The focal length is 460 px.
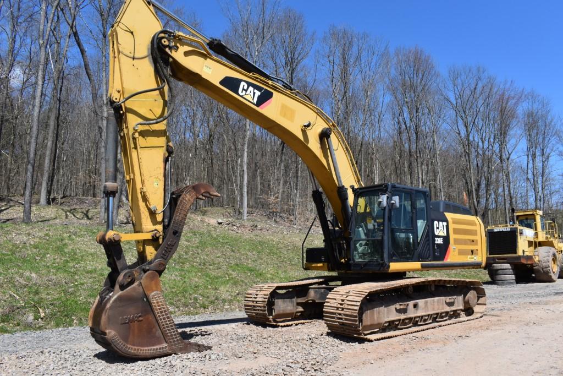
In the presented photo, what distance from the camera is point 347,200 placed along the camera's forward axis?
8.46 meters

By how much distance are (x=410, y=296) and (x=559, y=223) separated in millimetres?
53865

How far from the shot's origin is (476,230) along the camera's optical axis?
9.95 metres

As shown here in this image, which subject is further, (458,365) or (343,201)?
(343,201)

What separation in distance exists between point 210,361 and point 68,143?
124 ft

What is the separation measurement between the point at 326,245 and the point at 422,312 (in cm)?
212

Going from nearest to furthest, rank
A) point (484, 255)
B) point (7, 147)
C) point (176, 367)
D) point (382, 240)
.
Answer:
point (176, 367)
point (382, 240)
point (484, 255)
point (7, 147)

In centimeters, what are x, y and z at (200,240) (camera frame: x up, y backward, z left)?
(-197, -1709, 301)

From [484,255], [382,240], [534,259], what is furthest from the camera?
[534,259]

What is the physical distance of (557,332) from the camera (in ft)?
25.5

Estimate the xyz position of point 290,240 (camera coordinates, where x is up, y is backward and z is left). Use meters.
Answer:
(-2.38, -20.64, -0.41)

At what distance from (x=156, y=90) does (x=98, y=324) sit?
126 inches

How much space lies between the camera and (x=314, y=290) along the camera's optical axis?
8945mm

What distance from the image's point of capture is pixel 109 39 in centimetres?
653

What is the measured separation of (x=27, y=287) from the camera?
10164 mm

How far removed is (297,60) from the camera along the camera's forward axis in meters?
27.6

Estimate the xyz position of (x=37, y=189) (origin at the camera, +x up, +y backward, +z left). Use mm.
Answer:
(-125, -34750, 18545)

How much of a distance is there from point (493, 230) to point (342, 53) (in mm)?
16282

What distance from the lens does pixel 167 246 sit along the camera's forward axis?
20.5 ft

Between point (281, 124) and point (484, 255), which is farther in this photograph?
point (484, 255)

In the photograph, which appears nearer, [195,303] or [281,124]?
[281,124]

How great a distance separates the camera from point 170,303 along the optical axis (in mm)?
10750

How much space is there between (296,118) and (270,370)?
4.36 metres
